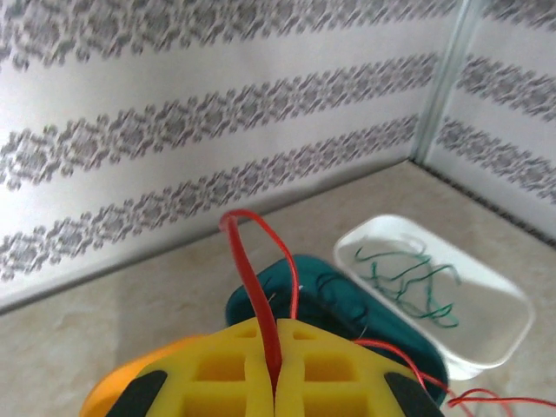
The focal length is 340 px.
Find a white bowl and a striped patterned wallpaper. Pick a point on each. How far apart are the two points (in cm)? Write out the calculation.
White bowl: at (493, 310), depth ≈ 47.2 cm
Striped patterned wallpaper: at (155, 115), depth ≈ 45.9 cm
Offset across the image ≈ 53.8 cm
Depth offset = 47.2 - 45.9 = 1.3 cm
Straight-line distance = √(offset across the image² + depth offset²) = √(53.8² + 1.3²) = 53.8 cm
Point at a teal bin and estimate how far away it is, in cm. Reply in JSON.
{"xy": [334, 306], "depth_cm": 48.1}
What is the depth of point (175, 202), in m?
0.555
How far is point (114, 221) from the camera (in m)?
0.514
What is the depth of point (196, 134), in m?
0.509
